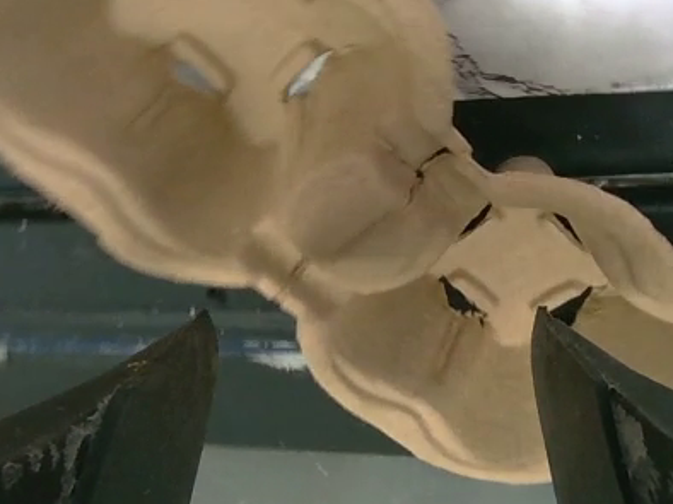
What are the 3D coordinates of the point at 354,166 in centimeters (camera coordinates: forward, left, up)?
(15.3, -0.4, 1.9)

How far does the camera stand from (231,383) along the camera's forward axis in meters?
0.28

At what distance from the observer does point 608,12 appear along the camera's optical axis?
0.16 m

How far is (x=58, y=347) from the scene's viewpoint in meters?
0.29

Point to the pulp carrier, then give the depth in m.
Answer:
(243,93), 0.196 m

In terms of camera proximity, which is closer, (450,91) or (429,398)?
(450,91)

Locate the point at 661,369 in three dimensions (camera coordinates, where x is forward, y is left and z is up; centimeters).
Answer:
(19.2, -9.7, -3.5)

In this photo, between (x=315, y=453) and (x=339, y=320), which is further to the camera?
(x=315, y=453)

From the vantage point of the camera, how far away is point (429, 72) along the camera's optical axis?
0.446ft

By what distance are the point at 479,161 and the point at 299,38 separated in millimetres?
62

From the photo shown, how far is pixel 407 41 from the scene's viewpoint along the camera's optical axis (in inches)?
5.24

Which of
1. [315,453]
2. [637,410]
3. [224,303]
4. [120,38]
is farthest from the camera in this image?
[315,453]

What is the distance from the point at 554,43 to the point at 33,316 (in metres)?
0.23

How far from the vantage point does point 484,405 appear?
21.2cm

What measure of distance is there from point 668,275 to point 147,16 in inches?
5.98

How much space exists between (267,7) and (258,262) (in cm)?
6.7

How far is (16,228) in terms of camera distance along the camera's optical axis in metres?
0.26

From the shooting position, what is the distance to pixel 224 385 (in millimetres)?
278
